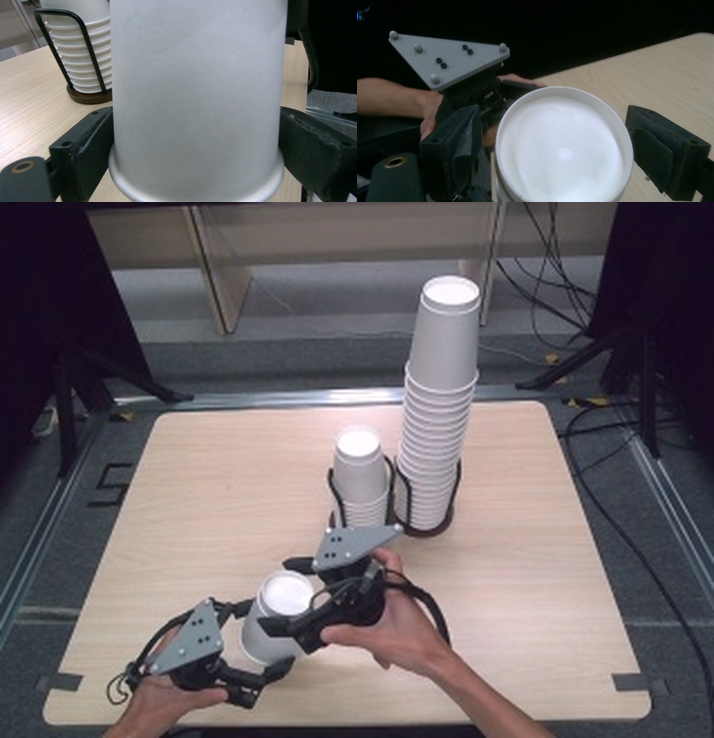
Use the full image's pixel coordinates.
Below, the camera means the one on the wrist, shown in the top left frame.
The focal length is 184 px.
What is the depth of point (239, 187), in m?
0.065
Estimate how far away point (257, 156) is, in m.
0.065
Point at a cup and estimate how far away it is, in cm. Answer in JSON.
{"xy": [194, 93], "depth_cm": 5.4}
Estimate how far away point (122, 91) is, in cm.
6.5
